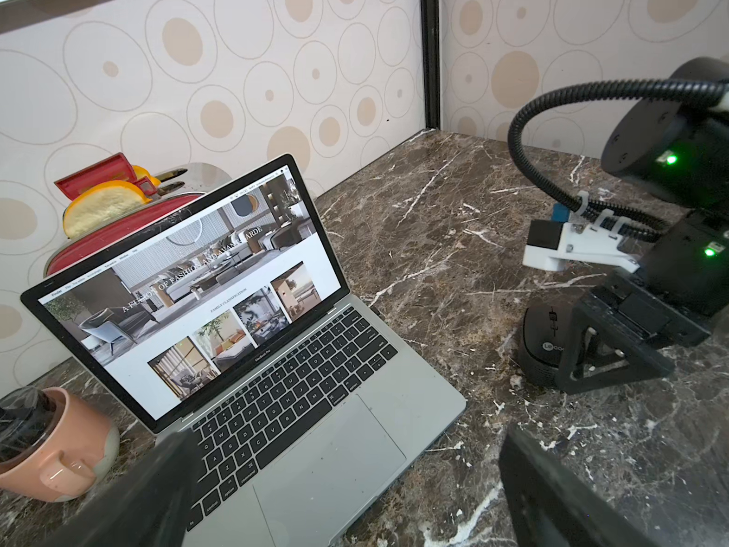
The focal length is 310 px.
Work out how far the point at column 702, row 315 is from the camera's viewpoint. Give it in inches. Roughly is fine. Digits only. 9
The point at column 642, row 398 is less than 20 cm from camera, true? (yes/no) No.
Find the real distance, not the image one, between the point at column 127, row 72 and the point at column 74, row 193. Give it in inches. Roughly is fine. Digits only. 8
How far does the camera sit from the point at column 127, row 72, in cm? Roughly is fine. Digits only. 44
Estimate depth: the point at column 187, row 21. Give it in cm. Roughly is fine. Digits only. 47
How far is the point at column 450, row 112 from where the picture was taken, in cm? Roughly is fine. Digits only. 84
